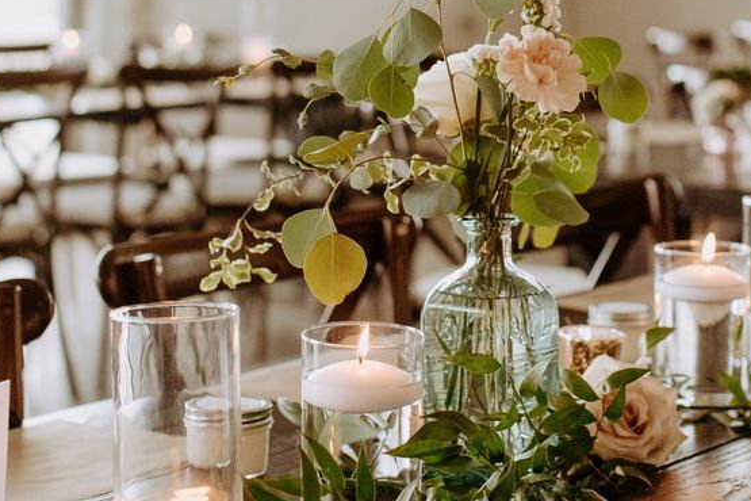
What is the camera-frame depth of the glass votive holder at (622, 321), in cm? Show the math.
Edges: (587, 321), (653, 321)
Physical size across the view ≈ 7.7 cm
Size in the image = 653 - 587 = 66 px
Focal length ≈ 1900 px
Depth = focal length × physical size / size in the image = 1900 × 7.7 / 66 = 221.7 cm
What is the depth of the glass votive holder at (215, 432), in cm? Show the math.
Edges: (184, 426), (272, 426)
Physical size across the view ≈ 6.8 cm
Size in the image = 272 - 184 = 88 px
Depth = focal length × physical size / size in the image = 1900 × 6.8 / 88 = 146.8 cm
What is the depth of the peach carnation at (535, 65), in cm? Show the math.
Edges: (497, 77), (585, 77)
Physical size across the view ≈ 8.1 cm
Size in the image = 585 - 497 = 88 px
Depth = focal length × physical size / size in the image = 1900 × 8.1 / 88 = 174.9 cm
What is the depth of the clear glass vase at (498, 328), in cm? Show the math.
Edges: (485, 216), (485, 415)
Physical size across the view ≈ 18.8 cm
Size in the image = 415 - 216 = 199 px
Depth = focal length × physical size / size in the image = 1900 × 18.8 / 199 = 179.5 cm
